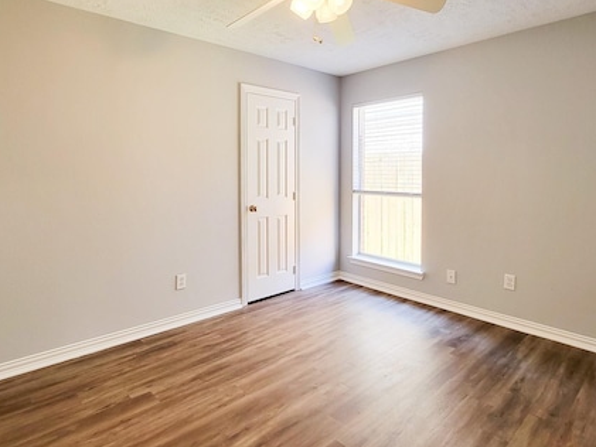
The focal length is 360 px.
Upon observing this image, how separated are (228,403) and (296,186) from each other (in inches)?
89.7

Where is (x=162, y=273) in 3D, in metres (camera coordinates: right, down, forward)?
(-1.12, 0.39, 3.10)

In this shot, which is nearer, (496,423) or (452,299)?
(496,423)

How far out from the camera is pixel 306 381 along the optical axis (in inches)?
95.5

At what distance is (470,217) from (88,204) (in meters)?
3.17

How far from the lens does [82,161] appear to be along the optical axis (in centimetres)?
260

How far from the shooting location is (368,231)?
4.34m

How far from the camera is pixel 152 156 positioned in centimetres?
293

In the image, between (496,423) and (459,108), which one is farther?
(459,108)

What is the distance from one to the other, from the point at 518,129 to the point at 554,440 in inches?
85.8

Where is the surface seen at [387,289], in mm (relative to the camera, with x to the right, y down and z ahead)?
(969, 677, 4040)

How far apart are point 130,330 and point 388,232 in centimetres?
269

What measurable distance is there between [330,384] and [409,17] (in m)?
2.57

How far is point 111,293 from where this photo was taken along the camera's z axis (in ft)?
9.38

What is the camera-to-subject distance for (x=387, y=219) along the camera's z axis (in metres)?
4.11

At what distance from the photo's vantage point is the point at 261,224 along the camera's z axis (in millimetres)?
3717

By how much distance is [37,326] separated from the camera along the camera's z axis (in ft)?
8.40

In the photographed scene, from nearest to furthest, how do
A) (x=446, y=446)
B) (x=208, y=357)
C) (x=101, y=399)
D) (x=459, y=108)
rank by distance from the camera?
(x=446, y=446)
(x=101, y=399)
(x=208, y=357)
(x=459, y=108)

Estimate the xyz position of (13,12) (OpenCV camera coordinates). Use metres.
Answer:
(-1.82, -1.37, 2.20)

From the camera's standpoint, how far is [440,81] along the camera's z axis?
3.32 meters

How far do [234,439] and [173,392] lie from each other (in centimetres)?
58

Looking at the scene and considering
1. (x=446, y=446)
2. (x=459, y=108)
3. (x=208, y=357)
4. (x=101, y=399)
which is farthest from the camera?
(x=459, y=108)

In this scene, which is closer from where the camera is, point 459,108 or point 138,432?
point 138,432
